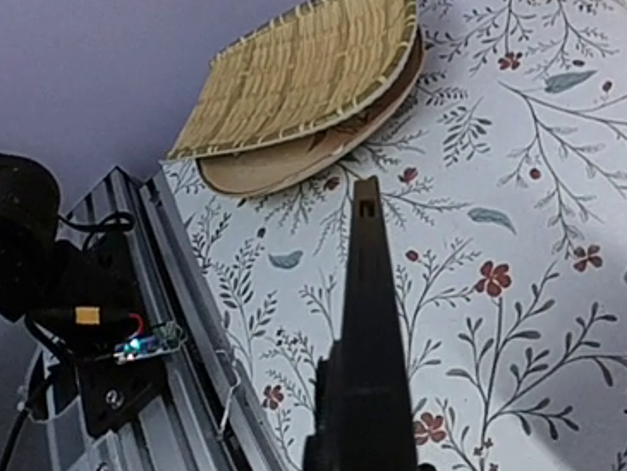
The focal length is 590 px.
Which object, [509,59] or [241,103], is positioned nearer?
[509,59]

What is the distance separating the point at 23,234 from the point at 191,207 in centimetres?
15.9

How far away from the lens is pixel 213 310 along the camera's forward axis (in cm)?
37.2

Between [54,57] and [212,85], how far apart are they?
7.16 inches

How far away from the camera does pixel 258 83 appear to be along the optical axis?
45.9 cm

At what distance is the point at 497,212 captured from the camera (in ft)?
0.95

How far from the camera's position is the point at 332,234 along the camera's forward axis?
350 mm

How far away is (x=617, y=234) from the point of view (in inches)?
9.50

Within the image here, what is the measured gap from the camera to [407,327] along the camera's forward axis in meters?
0.28

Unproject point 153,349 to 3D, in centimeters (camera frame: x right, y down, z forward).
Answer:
(-10.2, 7.3, 36.2)

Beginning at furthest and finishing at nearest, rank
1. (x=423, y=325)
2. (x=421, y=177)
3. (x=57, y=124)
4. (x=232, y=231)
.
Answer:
(x=57, y=124), (x=232, y=231), (x=421, y=177), (x=423, y=325)

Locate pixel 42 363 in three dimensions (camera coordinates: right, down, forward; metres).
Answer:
(-0.229, 0.110, 0.453)

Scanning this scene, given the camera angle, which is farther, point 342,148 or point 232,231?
point 232,231

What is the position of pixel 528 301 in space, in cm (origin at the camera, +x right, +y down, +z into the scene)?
(9.6, 3.1, 25.0)

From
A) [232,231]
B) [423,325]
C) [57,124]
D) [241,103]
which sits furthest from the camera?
[57,124]

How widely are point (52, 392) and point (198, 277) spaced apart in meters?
0.16

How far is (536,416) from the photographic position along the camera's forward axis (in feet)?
0.71

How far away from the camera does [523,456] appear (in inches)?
8.31

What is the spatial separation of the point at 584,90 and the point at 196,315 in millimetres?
279

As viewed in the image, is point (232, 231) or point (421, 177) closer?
point (421, 177)

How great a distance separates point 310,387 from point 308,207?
0.423 ft

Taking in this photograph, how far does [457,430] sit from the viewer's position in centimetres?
23.4

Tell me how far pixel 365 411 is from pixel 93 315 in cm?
34.0
